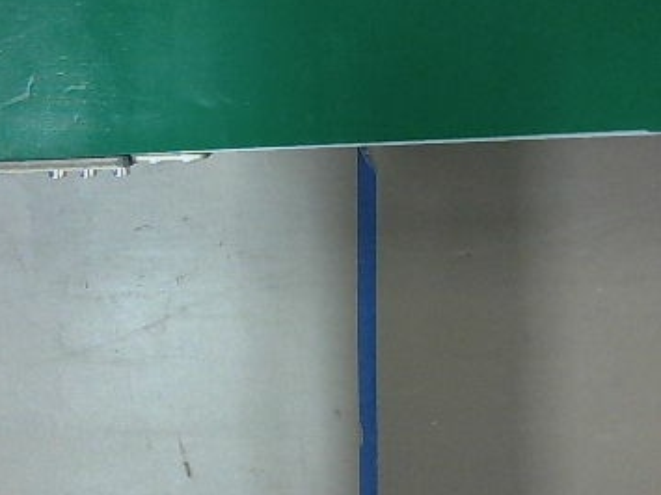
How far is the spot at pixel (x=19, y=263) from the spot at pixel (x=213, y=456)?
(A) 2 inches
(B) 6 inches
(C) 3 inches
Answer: B
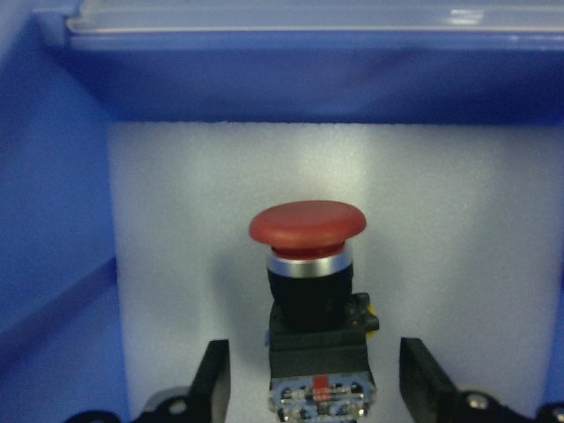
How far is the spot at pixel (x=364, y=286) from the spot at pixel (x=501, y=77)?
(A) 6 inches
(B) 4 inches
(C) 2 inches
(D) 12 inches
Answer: B
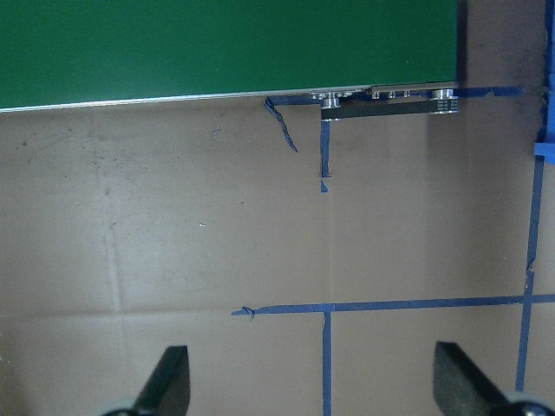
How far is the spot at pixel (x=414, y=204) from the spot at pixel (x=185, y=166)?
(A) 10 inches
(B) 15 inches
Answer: A
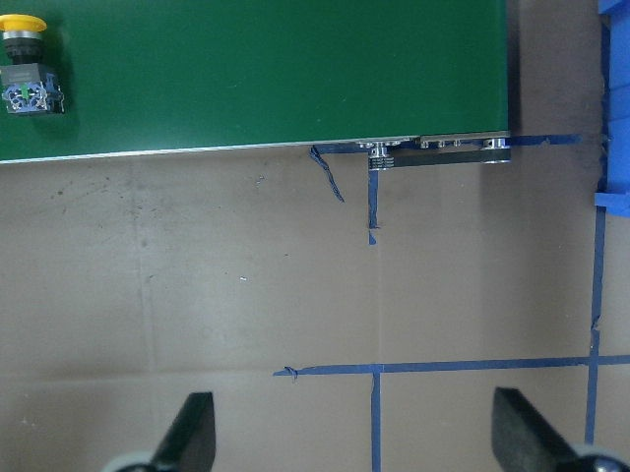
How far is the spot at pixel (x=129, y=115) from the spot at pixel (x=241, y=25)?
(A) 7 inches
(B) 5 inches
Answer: B
